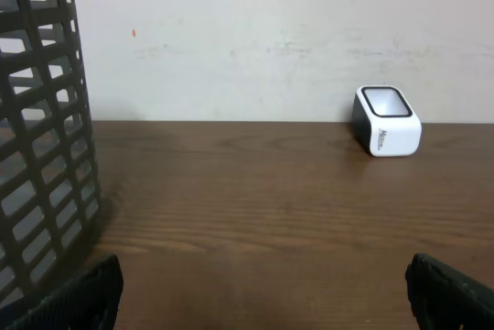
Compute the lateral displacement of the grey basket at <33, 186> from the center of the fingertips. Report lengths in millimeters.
Best guess: 163 millimeters left.
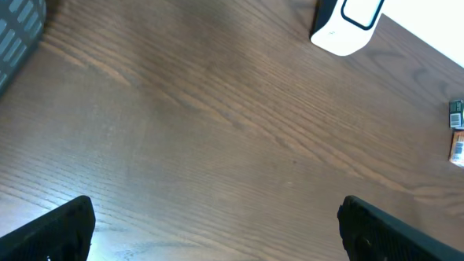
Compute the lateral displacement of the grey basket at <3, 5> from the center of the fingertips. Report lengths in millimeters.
Best guess: 166 millimeters left.
